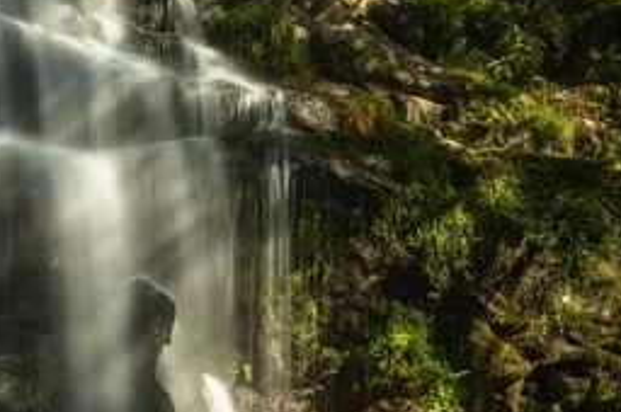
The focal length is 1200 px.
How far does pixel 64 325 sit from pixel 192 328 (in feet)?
6.76

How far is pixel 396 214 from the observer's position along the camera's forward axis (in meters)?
15.8

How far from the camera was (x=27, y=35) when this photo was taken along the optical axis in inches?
641

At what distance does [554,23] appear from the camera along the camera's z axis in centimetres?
2198

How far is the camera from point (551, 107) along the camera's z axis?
20.4 m

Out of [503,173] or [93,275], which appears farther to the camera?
[503,173]

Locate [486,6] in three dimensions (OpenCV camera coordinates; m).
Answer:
(3.21, -3.65, 21.83)

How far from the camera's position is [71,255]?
13494mm

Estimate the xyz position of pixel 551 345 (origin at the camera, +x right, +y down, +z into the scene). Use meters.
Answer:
(3.12, 1.80, 15.40)

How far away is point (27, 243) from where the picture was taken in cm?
1314

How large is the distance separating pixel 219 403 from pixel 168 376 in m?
0.69

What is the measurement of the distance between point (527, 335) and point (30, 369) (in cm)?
671

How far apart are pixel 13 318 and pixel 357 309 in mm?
4822

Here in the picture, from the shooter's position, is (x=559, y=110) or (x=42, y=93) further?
(x=559, y=110)

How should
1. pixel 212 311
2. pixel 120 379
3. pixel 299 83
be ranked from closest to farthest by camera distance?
pixel 120 379 < pixel 212 311 < pixel 299 83

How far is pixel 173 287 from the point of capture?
1444cm

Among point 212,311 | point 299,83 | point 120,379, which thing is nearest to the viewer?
point 120,379

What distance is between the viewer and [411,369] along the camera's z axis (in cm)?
1509

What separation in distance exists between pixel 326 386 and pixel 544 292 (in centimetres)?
327

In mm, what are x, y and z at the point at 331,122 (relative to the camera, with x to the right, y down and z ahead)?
(286, -1157, 16542)

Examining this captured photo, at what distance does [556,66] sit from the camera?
21.6 meters

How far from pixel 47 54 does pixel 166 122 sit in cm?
186
